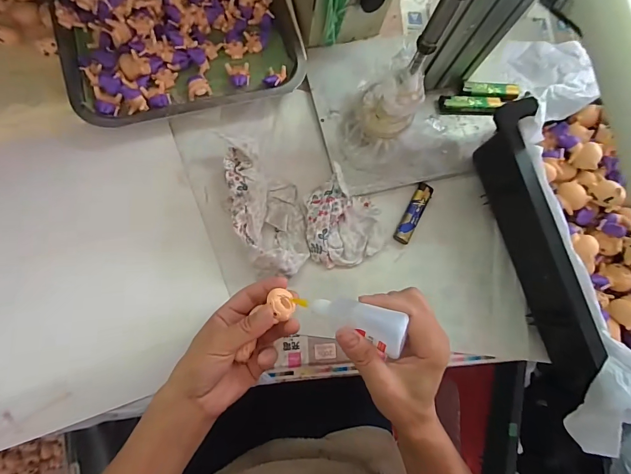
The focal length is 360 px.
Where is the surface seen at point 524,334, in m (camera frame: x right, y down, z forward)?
(0.245, 0.115, 0.428)

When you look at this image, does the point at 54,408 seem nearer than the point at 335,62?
Yes

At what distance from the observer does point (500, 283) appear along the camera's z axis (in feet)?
1.453

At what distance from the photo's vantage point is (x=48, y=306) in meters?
0.382

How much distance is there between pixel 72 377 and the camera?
36.9 cm

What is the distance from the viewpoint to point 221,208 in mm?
417

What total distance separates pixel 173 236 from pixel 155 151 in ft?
0.330

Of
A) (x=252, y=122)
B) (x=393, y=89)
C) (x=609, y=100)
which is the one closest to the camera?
(x=609, y=100)

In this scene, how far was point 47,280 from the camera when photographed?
388mm

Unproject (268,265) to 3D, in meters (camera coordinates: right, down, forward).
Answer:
(-0.050, 0.030, 0.391)

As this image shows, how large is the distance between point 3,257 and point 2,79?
0.645ft

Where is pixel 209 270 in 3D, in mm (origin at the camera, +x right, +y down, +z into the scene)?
(-118, 38, 406)

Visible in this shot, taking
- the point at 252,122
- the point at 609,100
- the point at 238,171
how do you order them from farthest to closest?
the point at 252,122 → the point at 238,171 → the point at 609,100

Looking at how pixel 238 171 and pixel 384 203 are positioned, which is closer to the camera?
pixel 238 171

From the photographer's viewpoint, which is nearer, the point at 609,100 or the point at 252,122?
the point at 609,100

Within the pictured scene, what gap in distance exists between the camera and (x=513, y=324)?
1.413 feet

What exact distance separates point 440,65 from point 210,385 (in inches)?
16.85

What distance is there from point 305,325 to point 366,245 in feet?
0.377

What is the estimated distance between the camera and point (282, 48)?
449 millimetres

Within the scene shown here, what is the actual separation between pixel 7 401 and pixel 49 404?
3.6cm

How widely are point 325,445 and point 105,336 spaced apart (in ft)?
0.928

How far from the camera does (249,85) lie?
43.4 cm

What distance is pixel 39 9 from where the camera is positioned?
16.04 inches
